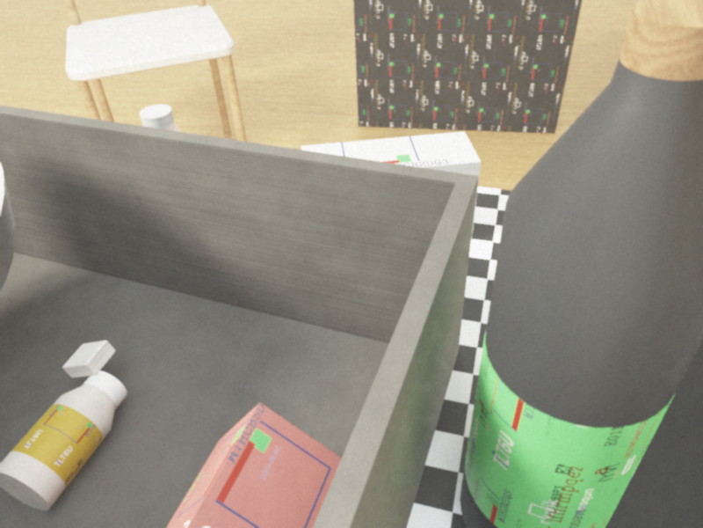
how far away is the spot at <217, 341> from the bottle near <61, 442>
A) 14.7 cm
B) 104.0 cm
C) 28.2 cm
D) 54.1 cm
A
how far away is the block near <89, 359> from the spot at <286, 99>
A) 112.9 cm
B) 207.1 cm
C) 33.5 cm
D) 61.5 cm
B
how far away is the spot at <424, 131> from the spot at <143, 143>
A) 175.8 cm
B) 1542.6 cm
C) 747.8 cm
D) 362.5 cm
A
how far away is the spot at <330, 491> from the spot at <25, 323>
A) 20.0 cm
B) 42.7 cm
B
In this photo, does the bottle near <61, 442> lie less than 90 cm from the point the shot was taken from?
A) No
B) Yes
B
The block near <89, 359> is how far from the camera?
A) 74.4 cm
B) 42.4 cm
B
